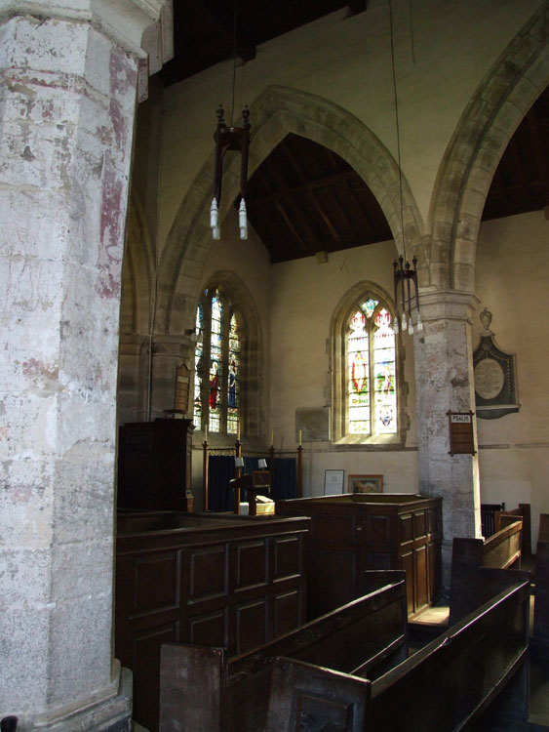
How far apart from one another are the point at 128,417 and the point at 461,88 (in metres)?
6.10

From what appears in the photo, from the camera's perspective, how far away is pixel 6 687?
1.90 metres

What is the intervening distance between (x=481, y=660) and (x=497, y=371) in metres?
8.31

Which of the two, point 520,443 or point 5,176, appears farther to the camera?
point 520,443

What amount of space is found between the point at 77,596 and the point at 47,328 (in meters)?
0.87

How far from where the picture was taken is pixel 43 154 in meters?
2.17

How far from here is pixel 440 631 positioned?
5246 mm

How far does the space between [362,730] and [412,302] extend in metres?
6.19

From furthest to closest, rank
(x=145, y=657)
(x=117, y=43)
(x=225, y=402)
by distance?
(x=225, y=402) > (x=145, y=657) > (x=117, y=43)

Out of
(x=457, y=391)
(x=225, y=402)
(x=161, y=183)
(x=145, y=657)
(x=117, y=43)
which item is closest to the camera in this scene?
(x=117, y=43)

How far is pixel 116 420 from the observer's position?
7.43 feet

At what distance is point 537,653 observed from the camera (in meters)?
4.27

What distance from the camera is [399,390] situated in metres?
11.4

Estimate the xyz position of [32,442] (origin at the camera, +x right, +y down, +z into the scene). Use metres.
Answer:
(-0.77, 0.24, 2.02)

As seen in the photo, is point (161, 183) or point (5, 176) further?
point (161, 183)

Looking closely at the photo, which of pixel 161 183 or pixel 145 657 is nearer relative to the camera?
pixel 145 657

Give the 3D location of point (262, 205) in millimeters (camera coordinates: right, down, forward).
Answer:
(-226, -3091, 12242)

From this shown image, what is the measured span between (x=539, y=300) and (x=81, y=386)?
9.58 meters

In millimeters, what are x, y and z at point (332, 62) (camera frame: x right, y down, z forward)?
(775, -4081, 8562)

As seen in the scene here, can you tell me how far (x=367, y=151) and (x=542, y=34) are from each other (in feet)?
7.40

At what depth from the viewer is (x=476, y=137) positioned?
23.6ft

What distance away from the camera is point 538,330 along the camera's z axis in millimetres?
10180

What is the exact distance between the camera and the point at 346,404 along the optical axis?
39.6ft
